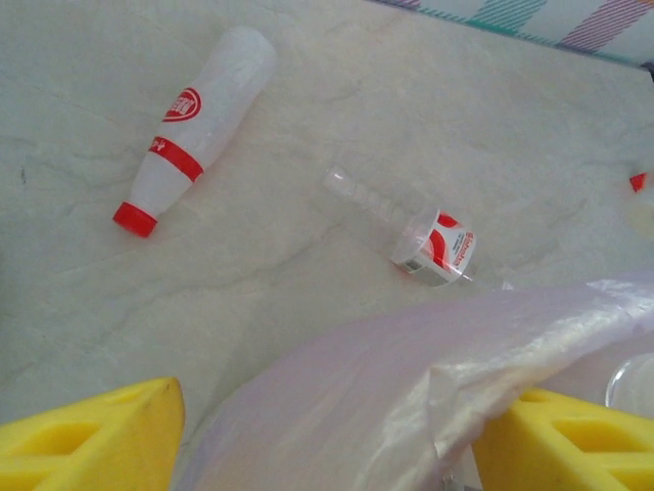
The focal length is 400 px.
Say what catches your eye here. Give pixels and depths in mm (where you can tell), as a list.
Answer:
- red cap (136, 219): 311 mm
- pink bag (409, 378)
- small red-white labelled bottle (437, 243): 364 mm

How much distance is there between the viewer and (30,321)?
11.52 inches

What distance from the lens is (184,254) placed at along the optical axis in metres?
0.343

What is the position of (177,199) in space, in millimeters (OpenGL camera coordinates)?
(-126, 41, -352)

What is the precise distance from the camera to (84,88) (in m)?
0.348

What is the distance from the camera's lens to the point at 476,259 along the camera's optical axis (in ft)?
1.484

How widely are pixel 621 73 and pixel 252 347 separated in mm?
736

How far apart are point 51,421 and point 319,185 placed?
1.150ft

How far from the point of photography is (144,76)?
36.9 centimetres

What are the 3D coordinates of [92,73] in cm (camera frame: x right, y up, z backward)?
(-20.4, 15.4, -35.3)

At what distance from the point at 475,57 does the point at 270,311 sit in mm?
440

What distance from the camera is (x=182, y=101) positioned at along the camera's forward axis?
0.327 metres

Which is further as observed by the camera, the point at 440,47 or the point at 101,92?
the point at 440,47

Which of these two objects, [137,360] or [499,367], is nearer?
[499,367]

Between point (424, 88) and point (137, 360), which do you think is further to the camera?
point (424, 88)

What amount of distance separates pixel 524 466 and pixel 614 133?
0.711 meters

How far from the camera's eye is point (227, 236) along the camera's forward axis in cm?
36.0

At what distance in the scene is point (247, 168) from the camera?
38.3cm
